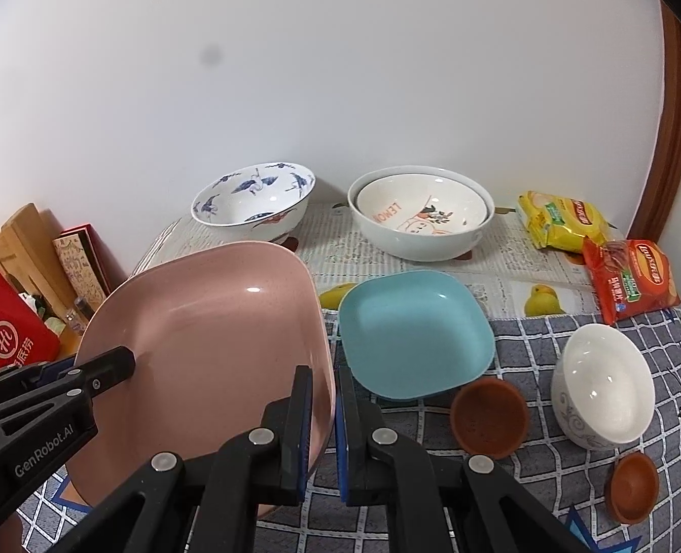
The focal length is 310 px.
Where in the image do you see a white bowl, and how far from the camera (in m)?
[418, 243], 0.340 m

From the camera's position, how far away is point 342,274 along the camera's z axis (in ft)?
1.285

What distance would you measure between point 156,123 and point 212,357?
0.498m

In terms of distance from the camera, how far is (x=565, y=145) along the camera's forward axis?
401mm

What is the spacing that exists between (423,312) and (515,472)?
0.191 metres

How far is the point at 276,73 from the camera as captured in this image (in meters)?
0.388

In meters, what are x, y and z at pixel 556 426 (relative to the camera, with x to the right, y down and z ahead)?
(0.207, 0.136, 0.219)

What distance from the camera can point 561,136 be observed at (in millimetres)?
393

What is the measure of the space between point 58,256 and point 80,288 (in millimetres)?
118

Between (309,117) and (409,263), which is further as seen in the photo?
(309,117)

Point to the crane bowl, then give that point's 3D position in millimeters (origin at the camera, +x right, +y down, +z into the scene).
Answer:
(255, 203), at (-138, -123, 494)

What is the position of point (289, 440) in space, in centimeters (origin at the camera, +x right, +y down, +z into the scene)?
(-1.3, 4.3, 7.3)

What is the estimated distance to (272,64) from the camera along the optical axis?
378 millimetres

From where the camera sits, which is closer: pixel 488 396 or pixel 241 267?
pixel 241 267

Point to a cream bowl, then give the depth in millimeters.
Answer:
(423, 210), 466 millimeters

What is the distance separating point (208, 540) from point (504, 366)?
0.304 meters

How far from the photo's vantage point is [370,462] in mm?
68

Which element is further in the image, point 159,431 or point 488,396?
point 488,396

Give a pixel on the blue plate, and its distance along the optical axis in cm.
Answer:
[415,334], 31.1 cm

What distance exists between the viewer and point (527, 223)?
0.422 metres

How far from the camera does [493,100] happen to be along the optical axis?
382 millimetres
